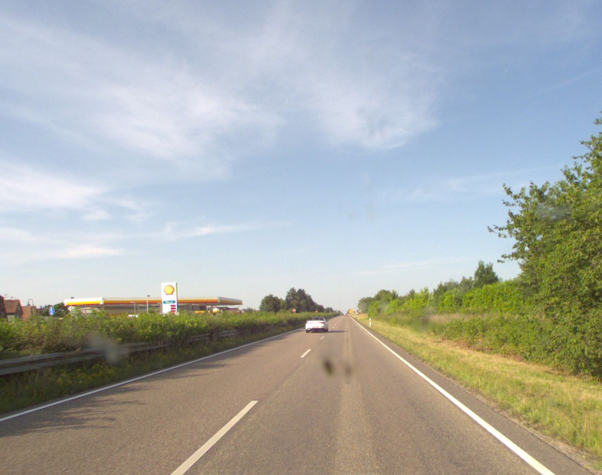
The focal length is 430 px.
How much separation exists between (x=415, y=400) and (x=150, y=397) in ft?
16.5

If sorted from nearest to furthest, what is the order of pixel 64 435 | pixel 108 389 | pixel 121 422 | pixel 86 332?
pixel 64 435, pixel 121 422, pixel 108 389, pixel 86 332

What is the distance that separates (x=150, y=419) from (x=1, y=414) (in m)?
2.78

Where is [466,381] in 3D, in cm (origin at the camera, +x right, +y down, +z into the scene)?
(365, 311, 876)

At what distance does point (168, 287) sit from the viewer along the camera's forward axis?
203 ft

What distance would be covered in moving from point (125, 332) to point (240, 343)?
11269 mm

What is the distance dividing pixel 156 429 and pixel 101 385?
5082 millimetres

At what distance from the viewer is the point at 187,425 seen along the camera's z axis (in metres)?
5.85

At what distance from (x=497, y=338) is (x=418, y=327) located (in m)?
21.9

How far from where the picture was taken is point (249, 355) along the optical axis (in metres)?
16.7

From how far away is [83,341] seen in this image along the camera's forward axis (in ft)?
34.6

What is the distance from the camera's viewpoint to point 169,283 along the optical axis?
203 feet

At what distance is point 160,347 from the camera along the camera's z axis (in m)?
14.8

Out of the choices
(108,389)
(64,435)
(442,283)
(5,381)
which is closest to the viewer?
(64,435)

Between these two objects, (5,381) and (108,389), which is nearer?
(5,381)

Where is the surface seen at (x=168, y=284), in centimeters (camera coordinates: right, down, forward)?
(-1830, 681, 6193)

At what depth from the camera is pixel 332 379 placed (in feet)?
32.5

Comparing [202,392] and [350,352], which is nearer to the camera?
[202,392]

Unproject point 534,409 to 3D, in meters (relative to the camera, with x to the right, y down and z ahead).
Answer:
(3.48, 2.50, 5.76)

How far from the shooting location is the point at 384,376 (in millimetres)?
10035

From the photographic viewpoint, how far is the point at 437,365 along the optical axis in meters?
11.8

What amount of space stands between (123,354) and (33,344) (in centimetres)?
313

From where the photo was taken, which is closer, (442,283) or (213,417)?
(213,417)
